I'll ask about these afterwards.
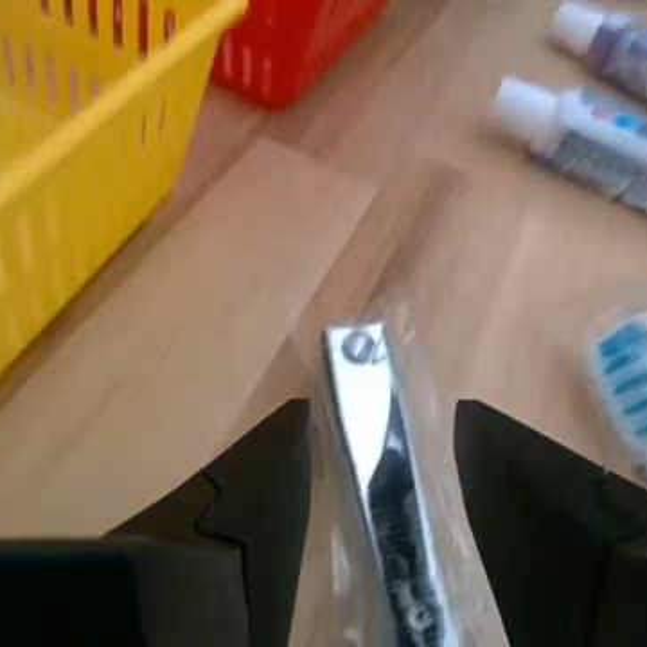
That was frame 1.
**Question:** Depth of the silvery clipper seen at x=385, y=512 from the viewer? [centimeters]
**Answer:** 12.2

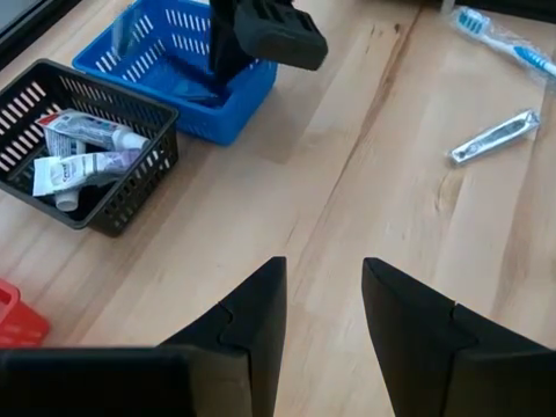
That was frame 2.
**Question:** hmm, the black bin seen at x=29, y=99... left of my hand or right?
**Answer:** left

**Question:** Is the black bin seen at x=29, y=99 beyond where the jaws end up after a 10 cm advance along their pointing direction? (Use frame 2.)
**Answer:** yes

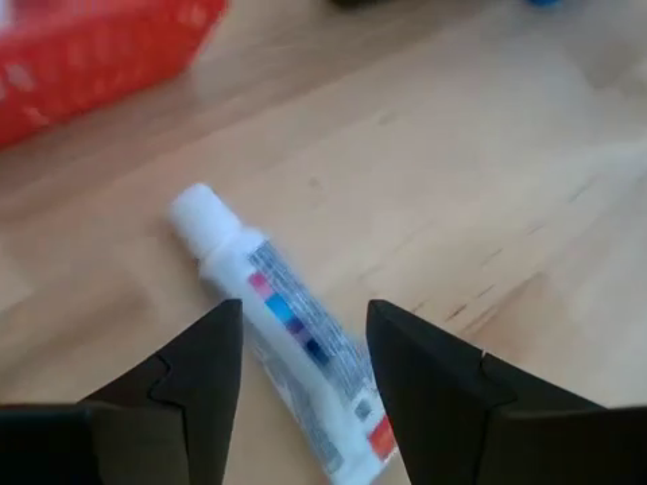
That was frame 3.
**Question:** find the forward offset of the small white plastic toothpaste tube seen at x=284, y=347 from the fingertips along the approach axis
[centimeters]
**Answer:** 1.0

